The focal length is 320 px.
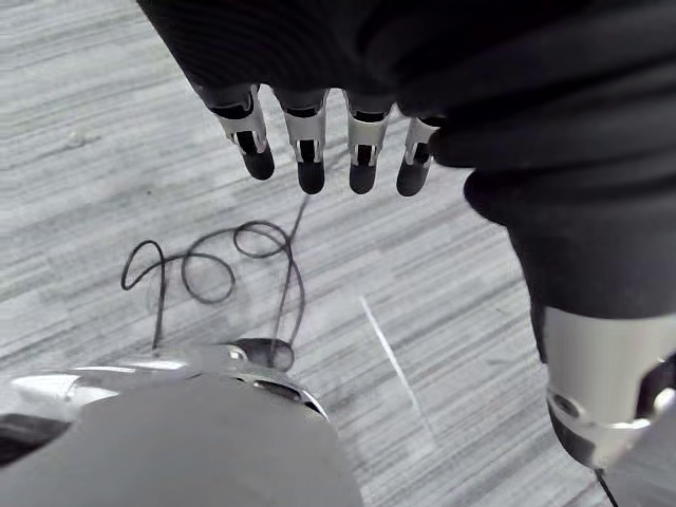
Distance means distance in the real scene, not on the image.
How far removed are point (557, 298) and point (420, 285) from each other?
612 mm

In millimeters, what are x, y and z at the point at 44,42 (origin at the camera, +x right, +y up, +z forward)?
(-622, 449, 643)

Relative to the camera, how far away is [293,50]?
71mm

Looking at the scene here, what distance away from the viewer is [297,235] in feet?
2.100

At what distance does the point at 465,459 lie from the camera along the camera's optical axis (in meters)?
0.587

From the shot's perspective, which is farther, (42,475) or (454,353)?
(454,353)

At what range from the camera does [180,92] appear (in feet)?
2.187

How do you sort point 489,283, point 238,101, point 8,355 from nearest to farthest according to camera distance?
point 238,101
point 8,355
point 489,283

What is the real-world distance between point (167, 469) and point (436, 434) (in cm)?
57.4

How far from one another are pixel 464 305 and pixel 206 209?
557mm

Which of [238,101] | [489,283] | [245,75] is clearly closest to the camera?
[245,75]

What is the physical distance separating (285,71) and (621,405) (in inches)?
4.33

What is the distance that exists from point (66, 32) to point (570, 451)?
1017 millimetres

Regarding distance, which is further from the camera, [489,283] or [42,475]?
[489,283]

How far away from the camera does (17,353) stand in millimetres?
500

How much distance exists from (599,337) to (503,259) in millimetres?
721

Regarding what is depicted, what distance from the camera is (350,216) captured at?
0.675 metres

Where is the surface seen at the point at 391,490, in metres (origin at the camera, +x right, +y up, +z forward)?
(0.079, -0.401, 0.551)

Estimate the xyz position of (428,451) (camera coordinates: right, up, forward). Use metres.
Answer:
(0.151, -0.350, 0.579)

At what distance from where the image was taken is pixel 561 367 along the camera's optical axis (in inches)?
2.83

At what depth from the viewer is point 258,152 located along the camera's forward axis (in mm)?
152

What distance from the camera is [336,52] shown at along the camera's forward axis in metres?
0.068

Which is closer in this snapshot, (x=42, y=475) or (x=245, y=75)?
(x=245, y=75)
